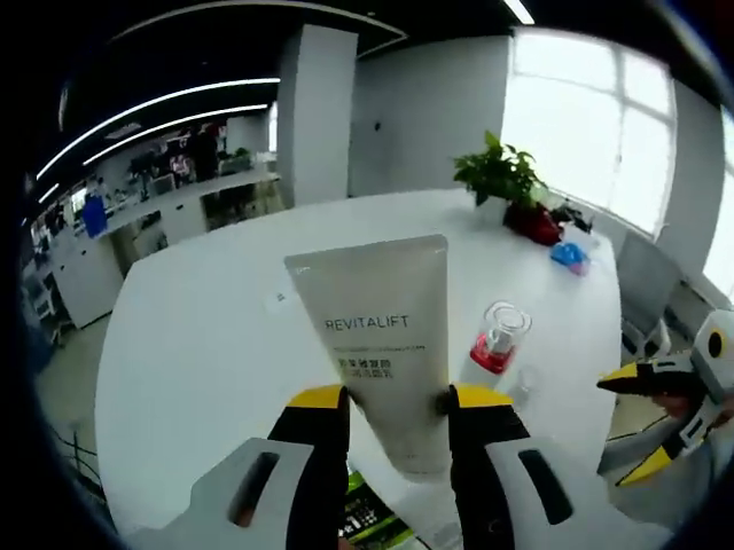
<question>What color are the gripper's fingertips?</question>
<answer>The gripper's fingertips are yellow and black.</answer>
<question>What's nearer the camera in this picture, point (421, 170) or the white REVITALIFT tube at (379, 332)? Format: JSON</question>
<answer>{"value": "white REVITALIFT tube at (379, 332)"}</answer>
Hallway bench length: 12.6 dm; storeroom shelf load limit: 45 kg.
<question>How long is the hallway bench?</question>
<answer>The hallway bench is 12.6 dm long.</answer>
<question>How far is point (561, 306) away from point (574, 402)? Report lengths in centimeters. Roughly is fine. Format: JSON</question>
<answer>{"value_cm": 28}</answer>
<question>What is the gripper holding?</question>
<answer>A white tube</answer>
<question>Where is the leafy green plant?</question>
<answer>The plant is at the far edge of the white table, next to a dark red object.</answer>
